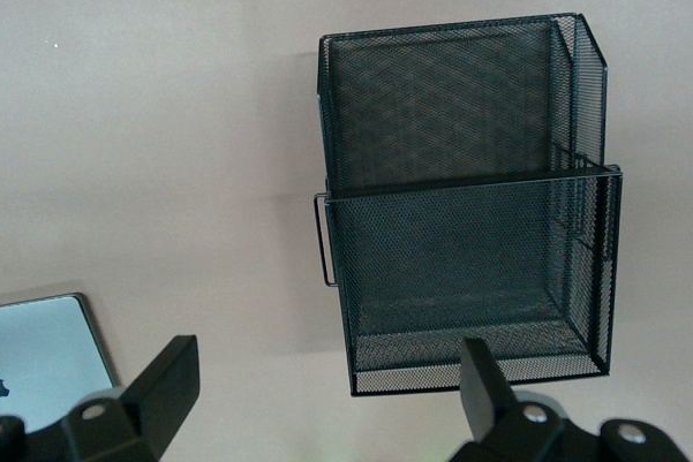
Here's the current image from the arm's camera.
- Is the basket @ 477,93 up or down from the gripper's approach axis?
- up
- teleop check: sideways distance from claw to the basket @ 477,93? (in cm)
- right by 14.0 cm
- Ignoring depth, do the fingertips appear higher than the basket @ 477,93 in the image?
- no
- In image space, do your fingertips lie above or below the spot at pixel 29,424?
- above
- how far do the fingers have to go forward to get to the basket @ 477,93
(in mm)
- 345 mm
